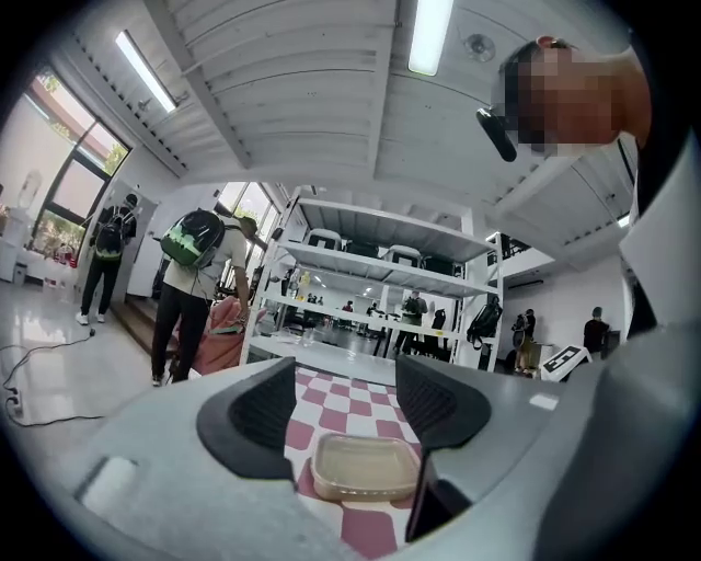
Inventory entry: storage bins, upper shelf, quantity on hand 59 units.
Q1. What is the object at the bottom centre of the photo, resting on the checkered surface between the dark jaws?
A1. A shallow translucent plastic container

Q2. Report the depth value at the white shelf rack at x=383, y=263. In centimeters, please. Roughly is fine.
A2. about 127 centimeters

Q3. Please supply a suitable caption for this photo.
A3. A gripper's view of a busy indoor workspace with people and shelving.

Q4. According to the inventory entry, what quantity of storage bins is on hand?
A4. The quantity of storage bins on hand is 59 units.

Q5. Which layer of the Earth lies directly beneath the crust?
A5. The mantle lies directly beneath the Earth's crust.

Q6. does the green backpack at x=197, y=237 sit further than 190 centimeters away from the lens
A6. no

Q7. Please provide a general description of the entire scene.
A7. The photo shows a bright indoor workspace seen through a wide-angle lens, with dark gripper jaws in the foreground above a checkered surface. A multi-tier rack stands in the middle, and several people are standing around the room. Large windows are on the left, and strip lights hang from the pale ceiling.

